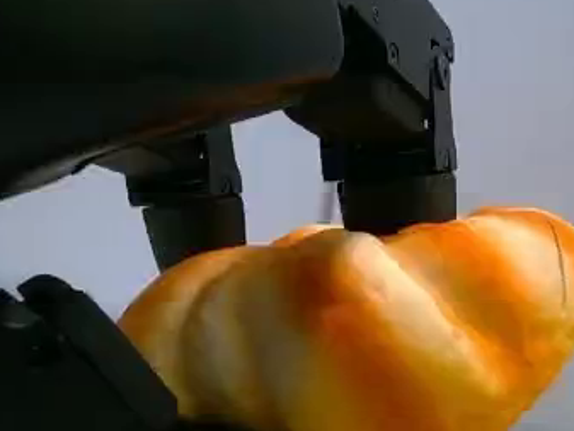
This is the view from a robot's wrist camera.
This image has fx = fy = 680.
Question: What distance separates the surface at [525, 7] from the camera? No need to be exact.
Answer: About 0.40 m.

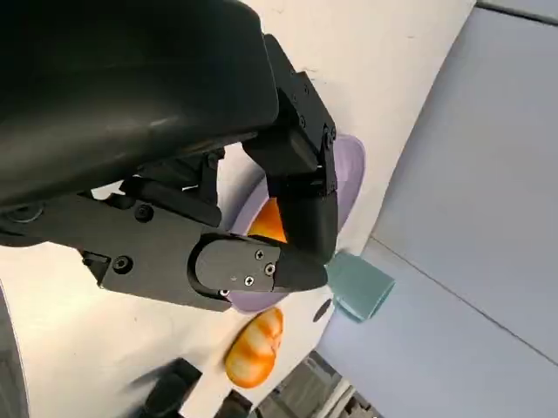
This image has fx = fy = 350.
Question: What distance separates the loose bread seen at [257, 344] from the camera? No need to be exact.
Answer: About 0.41 m.

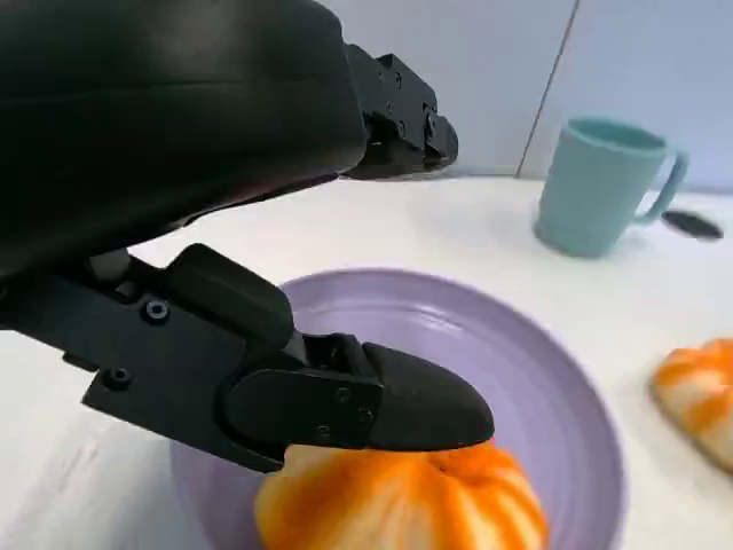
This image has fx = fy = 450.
Question: What distance separates the surface at [489, 395] from the camera? No need to be exact.
Answer: About 0.24 m.

